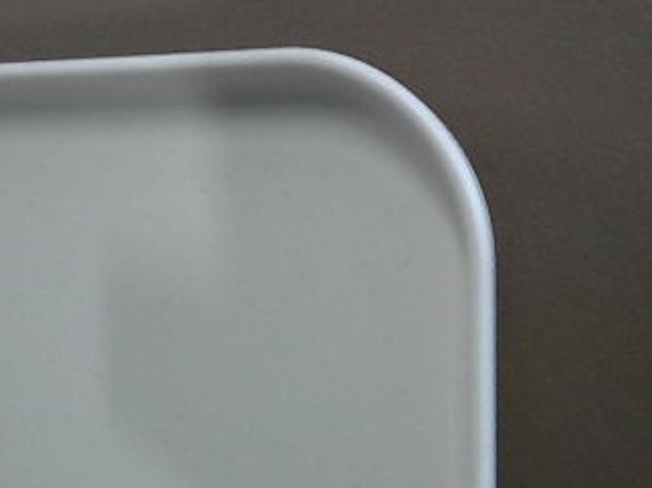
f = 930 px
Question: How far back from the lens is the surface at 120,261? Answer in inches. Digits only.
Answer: 7.9

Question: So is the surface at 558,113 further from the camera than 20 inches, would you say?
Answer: No.

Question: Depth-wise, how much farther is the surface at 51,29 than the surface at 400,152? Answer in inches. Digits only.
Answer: 1.3

